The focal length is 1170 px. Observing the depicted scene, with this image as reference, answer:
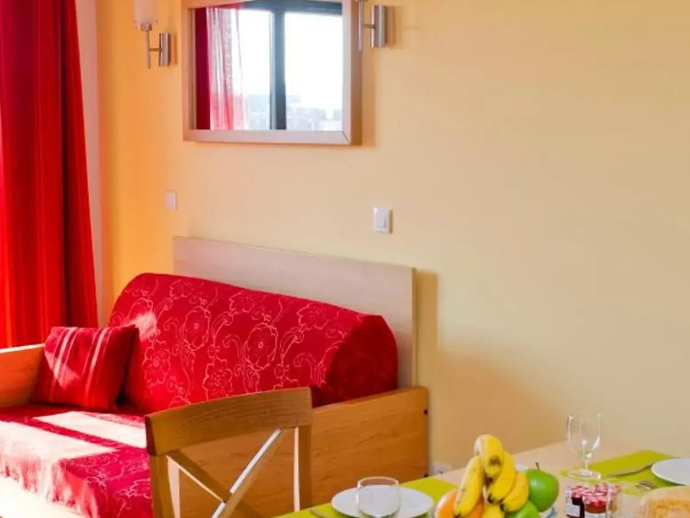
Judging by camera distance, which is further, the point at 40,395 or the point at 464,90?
the point at 40,395

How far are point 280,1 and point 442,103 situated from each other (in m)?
0.91

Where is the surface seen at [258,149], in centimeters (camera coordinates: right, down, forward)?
(-34, -43, 454)

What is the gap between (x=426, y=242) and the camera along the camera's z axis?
3.85 meters

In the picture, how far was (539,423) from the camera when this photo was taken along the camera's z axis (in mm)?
3511

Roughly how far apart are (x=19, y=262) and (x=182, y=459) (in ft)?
9.55

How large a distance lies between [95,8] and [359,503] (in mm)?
3888

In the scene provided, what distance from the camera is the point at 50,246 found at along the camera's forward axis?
527 cm

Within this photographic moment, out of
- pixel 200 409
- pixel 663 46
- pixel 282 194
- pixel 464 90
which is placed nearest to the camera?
pixel 200 409

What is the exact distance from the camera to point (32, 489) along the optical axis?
3.89m

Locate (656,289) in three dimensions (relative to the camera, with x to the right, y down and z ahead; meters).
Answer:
(0.84, 0.08, 3.18)

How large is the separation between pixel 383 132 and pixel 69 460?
4.94 ft

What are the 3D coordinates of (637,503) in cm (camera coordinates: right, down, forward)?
(49, 41, 199)

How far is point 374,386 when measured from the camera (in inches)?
148

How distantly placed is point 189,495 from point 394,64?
5.32 ft

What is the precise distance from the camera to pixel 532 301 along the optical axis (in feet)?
11.5

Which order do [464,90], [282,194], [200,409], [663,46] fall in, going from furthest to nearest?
[282,194] > [464,90] > [663,46] > [200,409]

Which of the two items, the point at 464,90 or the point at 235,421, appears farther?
the point at 464,90

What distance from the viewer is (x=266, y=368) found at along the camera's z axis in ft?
12.7

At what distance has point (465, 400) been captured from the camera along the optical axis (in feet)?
12.2

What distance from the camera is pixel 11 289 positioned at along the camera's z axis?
518cm

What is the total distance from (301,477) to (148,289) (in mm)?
2107

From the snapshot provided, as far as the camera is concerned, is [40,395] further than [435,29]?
Yes
